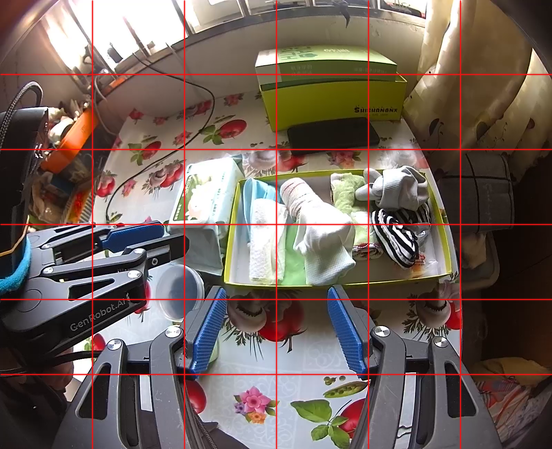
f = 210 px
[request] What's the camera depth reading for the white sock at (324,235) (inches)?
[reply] approximately 7.9 inches
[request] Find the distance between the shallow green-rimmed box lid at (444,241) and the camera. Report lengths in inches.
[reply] approximately 8.2 inches
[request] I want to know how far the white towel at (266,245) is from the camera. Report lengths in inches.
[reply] approximately 9.7 inches
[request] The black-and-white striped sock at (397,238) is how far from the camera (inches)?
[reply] approximately 7.9 inches
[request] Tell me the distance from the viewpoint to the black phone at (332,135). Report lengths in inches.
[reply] approximately 13.4 inches
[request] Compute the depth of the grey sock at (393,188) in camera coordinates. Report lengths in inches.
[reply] approximately 8.7 inches
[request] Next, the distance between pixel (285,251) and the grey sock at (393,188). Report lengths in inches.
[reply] approximately 6.1 inches
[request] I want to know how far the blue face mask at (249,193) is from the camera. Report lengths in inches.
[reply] approximately 11.0 inches
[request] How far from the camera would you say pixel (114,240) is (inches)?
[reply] approximately 5.1 inches
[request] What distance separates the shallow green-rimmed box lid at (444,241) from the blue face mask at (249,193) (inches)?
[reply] approximately 10.5 inches
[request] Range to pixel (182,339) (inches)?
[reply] approximately 2.9 inches
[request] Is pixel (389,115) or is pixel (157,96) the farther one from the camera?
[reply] pixel (157,96)
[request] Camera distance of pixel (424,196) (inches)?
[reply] approximately 8.8 inches
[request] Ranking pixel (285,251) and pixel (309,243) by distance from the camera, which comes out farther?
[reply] pixel (285,251)
